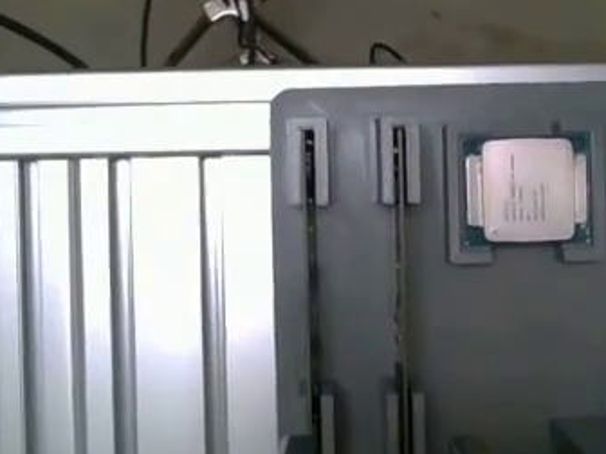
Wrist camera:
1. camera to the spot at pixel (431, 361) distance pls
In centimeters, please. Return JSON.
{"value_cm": 30.3}
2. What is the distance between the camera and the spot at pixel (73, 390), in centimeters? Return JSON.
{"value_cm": 31.5}
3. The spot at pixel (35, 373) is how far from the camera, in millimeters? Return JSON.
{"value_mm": 315}
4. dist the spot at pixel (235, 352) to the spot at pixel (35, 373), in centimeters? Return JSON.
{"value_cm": 8.8}
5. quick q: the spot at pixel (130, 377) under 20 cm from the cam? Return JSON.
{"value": false}
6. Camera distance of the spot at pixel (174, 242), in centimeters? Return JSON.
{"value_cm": 31.2}
